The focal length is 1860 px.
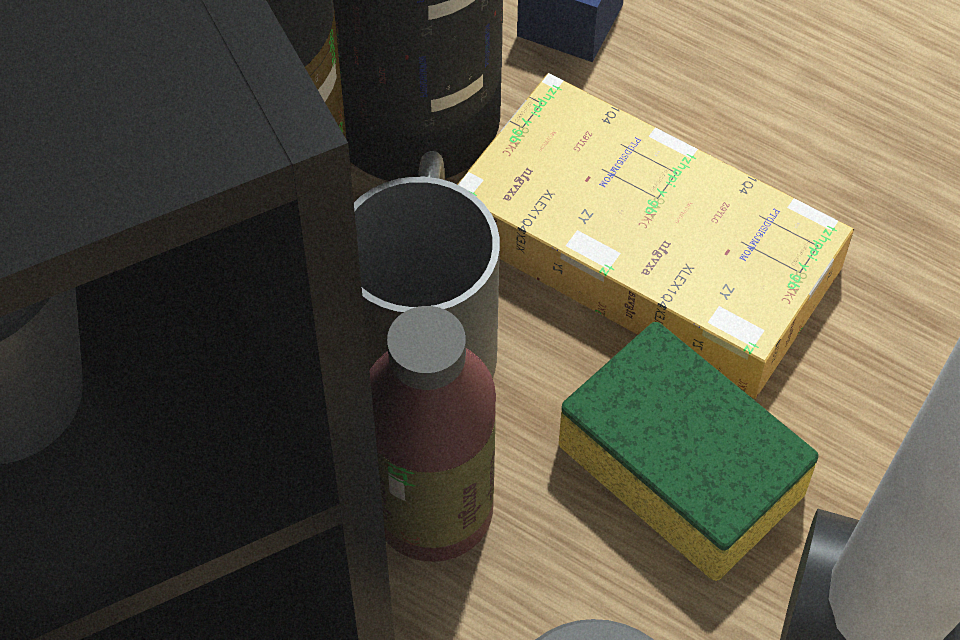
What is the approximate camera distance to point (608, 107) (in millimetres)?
911

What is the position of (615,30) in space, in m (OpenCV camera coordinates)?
(0.071, -0.153, 0.981)

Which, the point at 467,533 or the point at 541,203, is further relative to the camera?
the point at 541,203

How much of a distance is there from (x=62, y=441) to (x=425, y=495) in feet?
0.613

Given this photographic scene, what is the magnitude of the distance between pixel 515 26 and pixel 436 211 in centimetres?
19.0

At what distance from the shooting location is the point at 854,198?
36.44 inches

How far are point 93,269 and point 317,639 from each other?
37.1 cm

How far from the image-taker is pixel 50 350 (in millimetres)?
573

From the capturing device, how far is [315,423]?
0.590 m

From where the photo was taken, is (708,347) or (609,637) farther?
(708,347)

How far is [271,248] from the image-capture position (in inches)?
20.97

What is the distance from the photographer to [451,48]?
2.779 feet

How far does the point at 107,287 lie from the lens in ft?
2.152

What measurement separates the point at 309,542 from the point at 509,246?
213 millimetres

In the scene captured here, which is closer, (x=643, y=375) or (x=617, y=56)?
(x=643, y=375)

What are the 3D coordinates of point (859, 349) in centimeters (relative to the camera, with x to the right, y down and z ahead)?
(17.9, 1.4, 88.0)

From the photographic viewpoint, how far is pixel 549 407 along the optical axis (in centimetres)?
86.3
